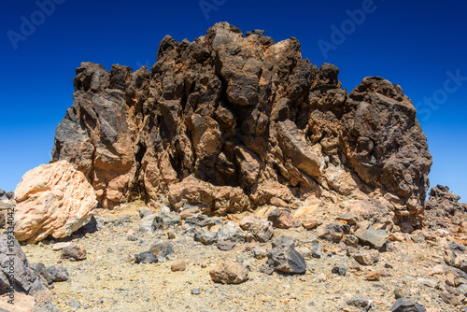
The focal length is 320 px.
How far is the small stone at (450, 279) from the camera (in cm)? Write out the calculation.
Edge pixels: (450, 273), (450, 286)
Physical span ≈ 33.4 cm
Span in pixels = 286 - 273 = 13 px
Depth = focal length * physical span / span in pixels = 320 * 33.4 / 13 = 822.2 cm
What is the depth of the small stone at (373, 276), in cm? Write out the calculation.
Edge pixels: (365, 276), (380, 276)
Physical span ≈ 38.0 cm
Span in pixels = 380 - 365 = 15 px
Depth = focal length * physical span / span in pixels = 320 * 38.0 / 15 = 810.7 cm
